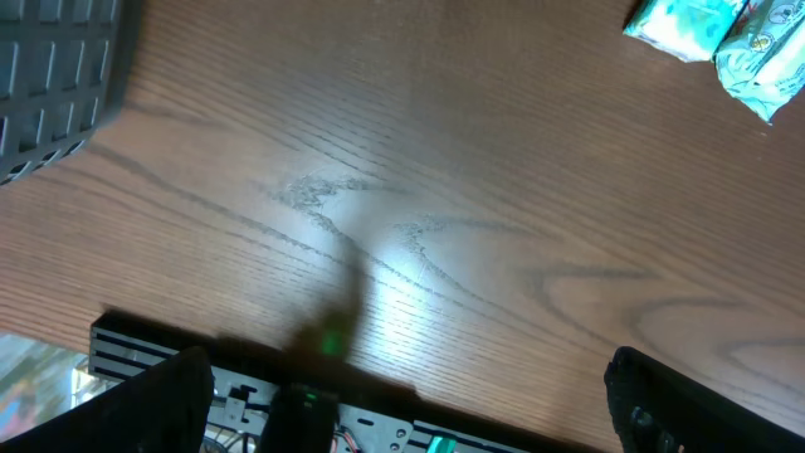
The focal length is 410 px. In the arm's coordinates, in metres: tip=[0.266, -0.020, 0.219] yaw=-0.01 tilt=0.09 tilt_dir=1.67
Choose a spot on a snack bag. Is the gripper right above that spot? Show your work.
Snack bag: pixel (683, 25)
Where the gripper would land: (408, 161)
Error right in the image: about 0.164 m
Error up in the image: about 0.094 m
Image right, in the arm's axes = (cos(yaw), sin(yaw)) = (cos(-0.01), sin(-0.01)) = (1.000, -0.010)
Image up, in the arm's axes = (-sin(yaw), cos(yaw)) = (0.010, 1.000)
Move = error right * image right + error up * image up = 0.164 * (1.000, -0.010) + 0.094 * (0.010, 1.000) = (0.165, 0.092) m
Goal = tip + move = (0.266, -0.020) + (0.165, 0.092) = (0.431, 0.072) m
Length of the move = sqrt(0.165^2 + 0.092^2) = 0.189 m
Lined up (within 0.02 m)? 0.189 >= 0.02, so no
